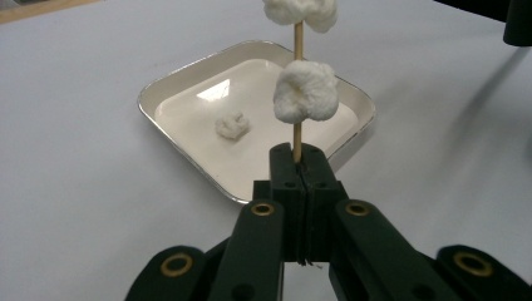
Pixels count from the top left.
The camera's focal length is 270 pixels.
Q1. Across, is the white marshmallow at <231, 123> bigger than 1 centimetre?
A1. yes

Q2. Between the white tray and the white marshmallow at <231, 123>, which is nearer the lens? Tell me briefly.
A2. The white marshmallow, by the look of it.

